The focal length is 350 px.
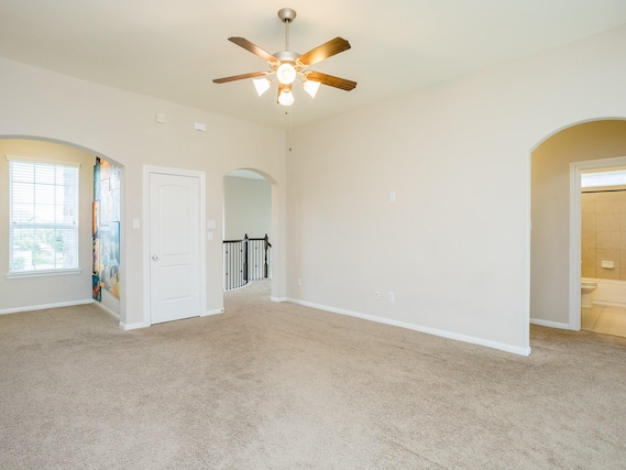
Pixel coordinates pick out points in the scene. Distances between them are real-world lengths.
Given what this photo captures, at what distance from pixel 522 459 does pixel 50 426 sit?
3086 millimetres

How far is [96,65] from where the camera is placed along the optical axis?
3.94 m

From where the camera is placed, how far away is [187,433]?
93.1 inches

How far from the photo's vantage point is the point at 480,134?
408 cm

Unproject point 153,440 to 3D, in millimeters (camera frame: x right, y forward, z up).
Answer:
(-1036, 2277, -1338)

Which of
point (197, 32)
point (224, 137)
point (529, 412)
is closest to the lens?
point (529, 412)

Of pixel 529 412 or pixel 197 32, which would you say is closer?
pixel 529 412

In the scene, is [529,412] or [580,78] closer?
[529,412]

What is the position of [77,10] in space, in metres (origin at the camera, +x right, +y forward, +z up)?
(-1.98, 2.95, 1.89)

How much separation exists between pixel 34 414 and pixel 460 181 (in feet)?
15.2

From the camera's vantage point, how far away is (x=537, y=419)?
250 cm

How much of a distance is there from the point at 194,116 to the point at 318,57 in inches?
125

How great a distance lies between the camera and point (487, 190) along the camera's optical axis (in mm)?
4036

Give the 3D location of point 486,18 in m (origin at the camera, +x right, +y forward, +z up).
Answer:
(1.51, 3.03, 1.88)

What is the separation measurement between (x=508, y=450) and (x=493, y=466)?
0.22 meters

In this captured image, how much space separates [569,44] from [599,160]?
1.85m

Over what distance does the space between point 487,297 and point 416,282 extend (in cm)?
92

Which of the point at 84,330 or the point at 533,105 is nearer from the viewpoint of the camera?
the point at 533,105

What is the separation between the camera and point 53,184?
6.05 m

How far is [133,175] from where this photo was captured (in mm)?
4766

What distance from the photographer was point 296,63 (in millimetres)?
2909

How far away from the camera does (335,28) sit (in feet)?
10.4

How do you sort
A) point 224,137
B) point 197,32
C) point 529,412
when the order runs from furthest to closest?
point 224,137, point 197,32, point 529,412
